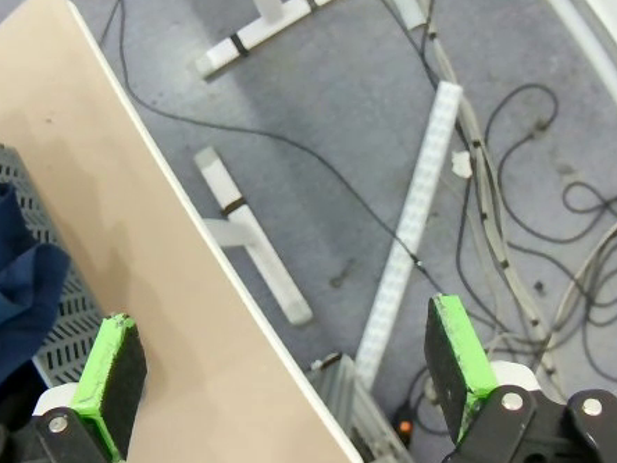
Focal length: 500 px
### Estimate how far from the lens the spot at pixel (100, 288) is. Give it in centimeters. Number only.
42.4

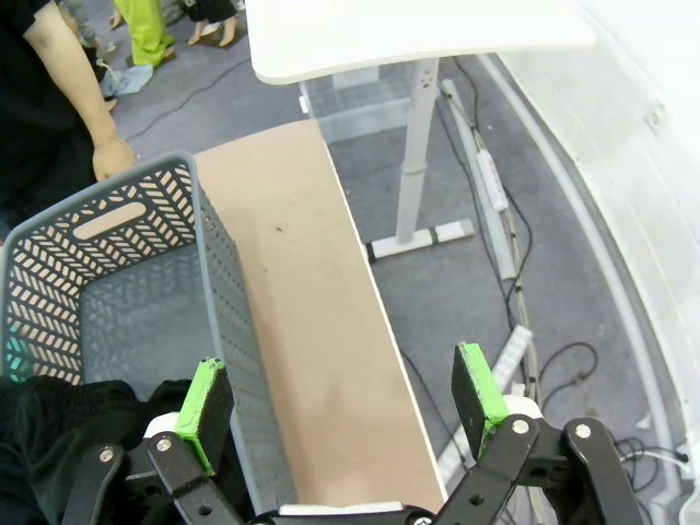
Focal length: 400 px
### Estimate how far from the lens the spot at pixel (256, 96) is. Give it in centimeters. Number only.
169.9

